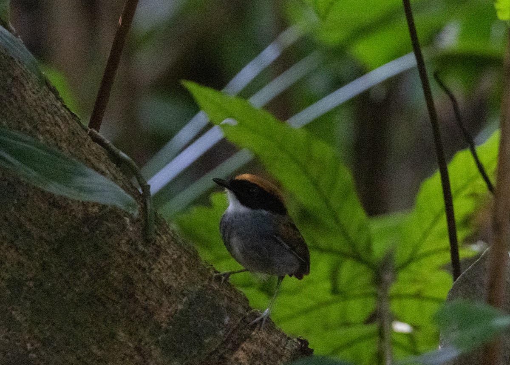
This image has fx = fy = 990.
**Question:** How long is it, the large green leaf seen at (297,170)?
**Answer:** Approximately 16.9 cm.

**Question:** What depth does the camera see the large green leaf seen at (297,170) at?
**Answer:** Approximately 68.1 cm.

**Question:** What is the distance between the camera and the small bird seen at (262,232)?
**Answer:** Approximately 75.8 cm.

